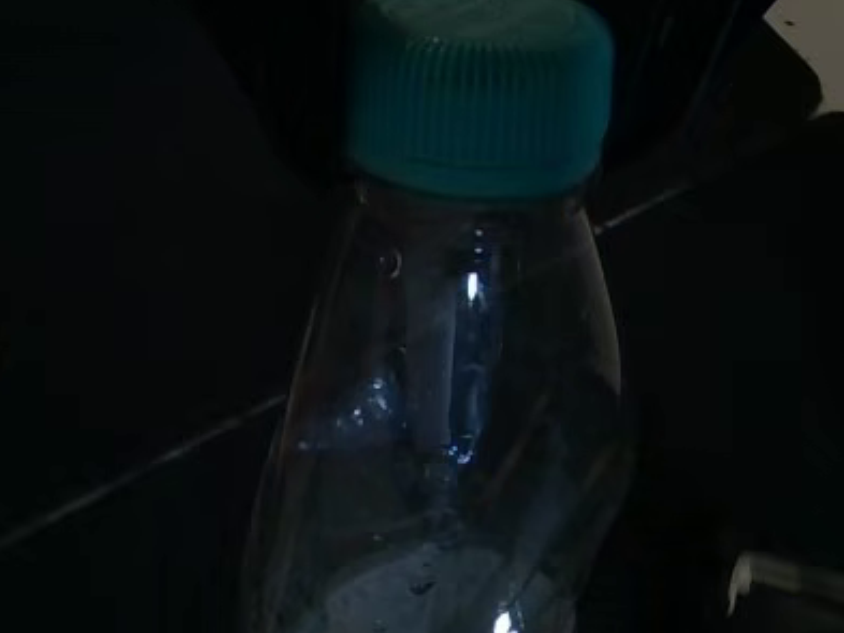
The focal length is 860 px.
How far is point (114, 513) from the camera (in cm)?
44.8
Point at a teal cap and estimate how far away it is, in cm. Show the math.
Pixel: (482, 84)
Endpoints: (350, 86), (609, 98)
Span in the image = √((609 − 350)² + (98 − 86)²) = 259 px
Real span ≈ 2.5 cm
Depth = focal length × real span ÷ span in the image = 860 × 2.5 ÷ 259 = 8.3 cm
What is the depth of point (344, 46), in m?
0.083
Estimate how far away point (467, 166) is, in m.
0.082
